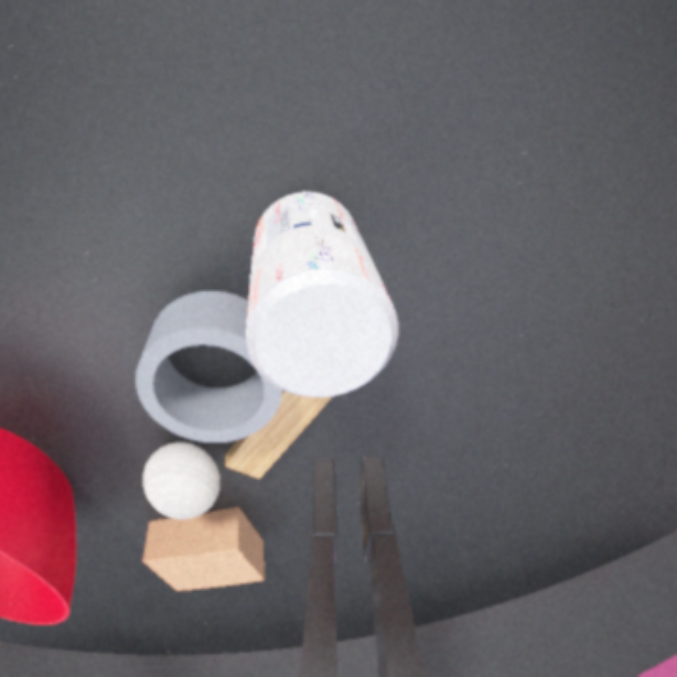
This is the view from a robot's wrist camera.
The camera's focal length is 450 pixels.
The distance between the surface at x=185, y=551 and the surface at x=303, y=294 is 355 millimetres.
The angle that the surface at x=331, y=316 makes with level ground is 0 degrees.
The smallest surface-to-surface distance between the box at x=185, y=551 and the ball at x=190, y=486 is 61 millimetres.
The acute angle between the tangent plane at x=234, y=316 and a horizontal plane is 90 degrees.
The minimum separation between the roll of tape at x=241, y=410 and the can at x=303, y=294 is 27 millimetres.
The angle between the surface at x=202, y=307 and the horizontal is 90 degrees.
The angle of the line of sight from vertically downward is 35 degrees.
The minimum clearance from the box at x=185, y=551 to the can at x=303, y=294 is 262 millimetres.
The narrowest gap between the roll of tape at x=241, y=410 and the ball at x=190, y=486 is 38 millimetres.
